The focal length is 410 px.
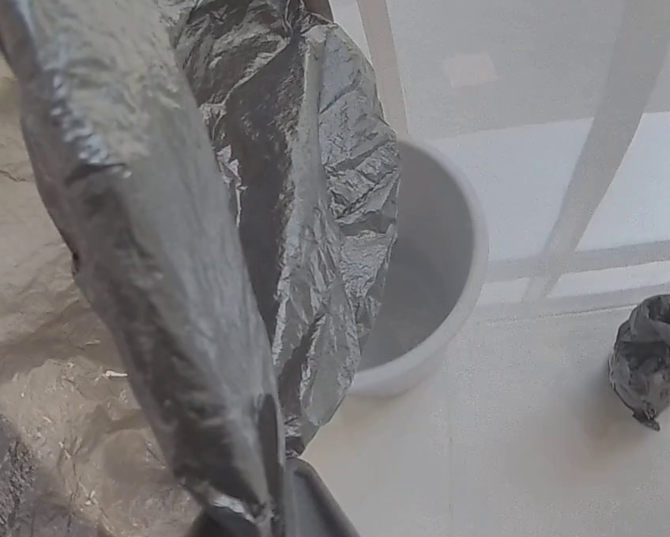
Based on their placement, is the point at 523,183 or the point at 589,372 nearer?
the point at 589,372

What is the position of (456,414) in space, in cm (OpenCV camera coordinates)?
(14.3, 16.7, 45.8)

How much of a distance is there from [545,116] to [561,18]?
280mm

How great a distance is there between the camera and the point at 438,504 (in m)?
0.42

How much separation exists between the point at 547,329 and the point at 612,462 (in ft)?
0.56

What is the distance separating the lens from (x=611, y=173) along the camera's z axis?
535 mm

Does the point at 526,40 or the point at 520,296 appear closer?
the point at 520,296

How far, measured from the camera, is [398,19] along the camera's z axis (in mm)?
777

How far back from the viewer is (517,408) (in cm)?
44.6

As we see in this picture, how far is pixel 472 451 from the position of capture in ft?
1.43

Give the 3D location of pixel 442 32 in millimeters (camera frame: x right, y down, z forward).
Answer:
(225, -456, 730)

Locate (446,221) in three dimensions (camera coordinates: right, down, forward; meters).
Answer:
(0.094, -0.039, 0.341)

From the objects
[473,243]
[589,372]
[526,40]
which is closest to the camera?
[473,243]

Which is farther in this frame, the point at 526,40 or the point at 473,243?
the point at 526,40

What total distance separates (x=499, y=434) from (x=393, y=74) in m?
0.43

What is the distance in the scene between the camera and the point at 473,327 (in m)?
0.50

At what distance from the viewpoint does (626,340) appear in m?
0.36

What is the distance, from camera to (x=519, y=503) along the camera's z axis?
0.40 meters

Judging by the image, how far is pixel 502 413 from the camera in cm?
44.7

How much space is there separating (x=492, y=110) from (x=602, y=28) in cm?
32.8

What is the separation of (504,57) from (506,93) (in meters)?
0.10

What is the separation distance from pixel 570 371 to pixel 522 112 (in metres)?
0.40

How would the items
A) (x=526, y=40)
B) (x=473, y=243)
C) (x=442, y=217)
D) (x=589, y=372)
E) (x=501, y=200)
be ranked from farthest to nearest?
(x=526, y=40)
(x=501, y=200)
(x=589, y=372)
(x=442, y=217)
(x=473, y=243)
